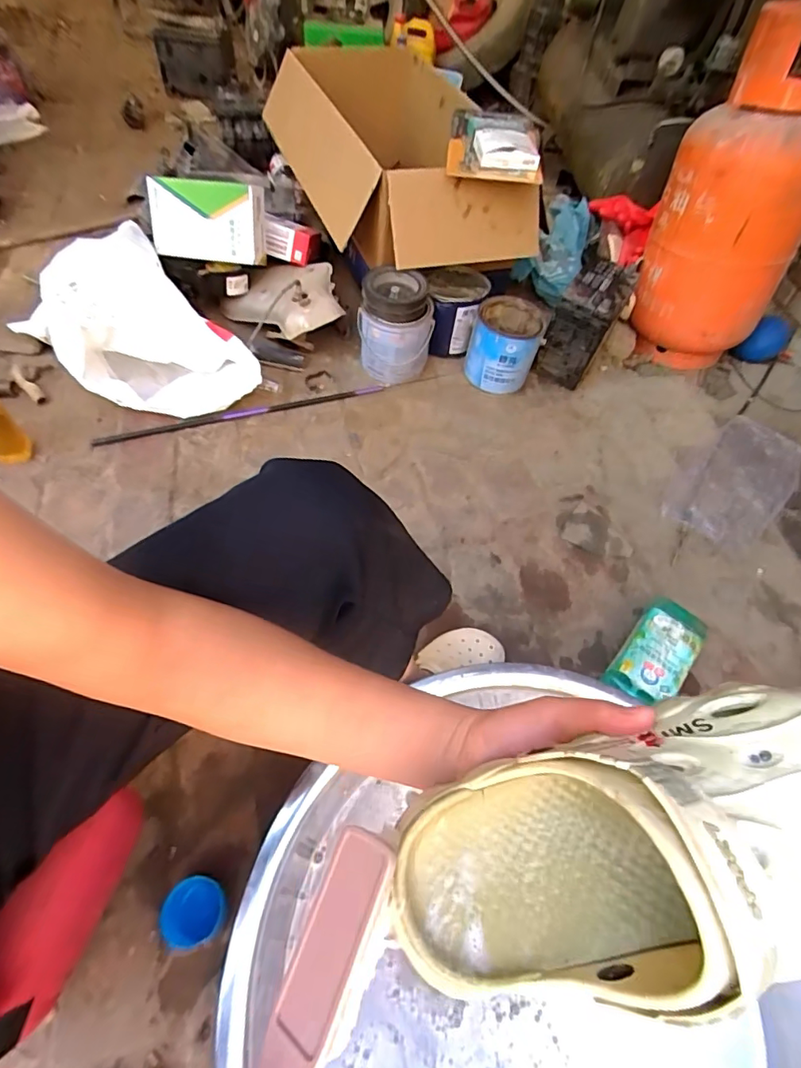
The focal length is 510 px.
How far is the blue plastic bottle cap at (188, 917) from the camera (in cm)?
59.7
